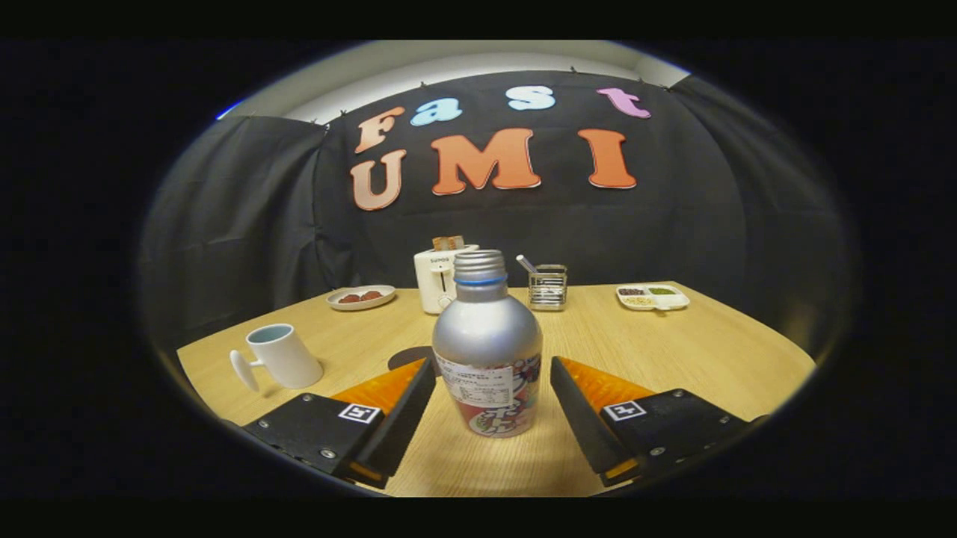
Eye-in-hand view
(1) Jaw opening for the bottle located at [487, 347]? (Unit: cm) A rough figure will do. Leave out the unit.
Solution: 7
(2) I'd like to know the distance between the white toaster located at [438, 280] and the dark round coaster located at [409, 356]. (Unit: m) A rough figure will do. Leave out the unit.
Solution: 0.22
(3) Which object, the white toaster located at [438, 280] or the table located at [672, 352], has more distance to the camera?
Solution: white toaster
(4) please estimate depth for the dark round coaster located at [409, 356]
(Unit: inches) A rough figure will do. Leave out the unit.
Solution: 14
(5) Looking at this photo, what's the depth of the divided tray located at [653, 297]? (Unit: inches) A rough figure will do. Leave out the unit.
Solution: 18
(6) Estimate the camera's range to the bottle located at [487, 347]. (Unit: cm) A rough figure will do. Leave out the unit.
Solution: 14
